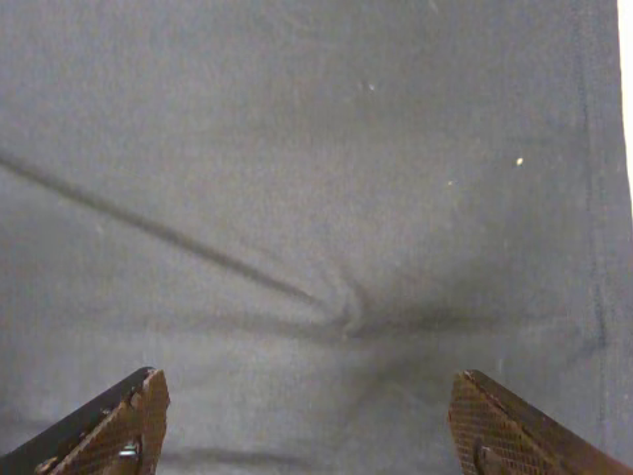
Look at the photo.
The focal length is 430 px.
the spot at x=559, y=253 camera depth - 8.5 in
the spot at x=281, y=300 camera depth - 9.7 in
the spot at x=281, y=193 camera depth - 9.7 in
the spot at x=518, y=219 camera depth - 8.7 in
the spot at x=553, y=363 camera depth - 8.5 in
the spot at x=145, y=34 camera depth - 10.5 in
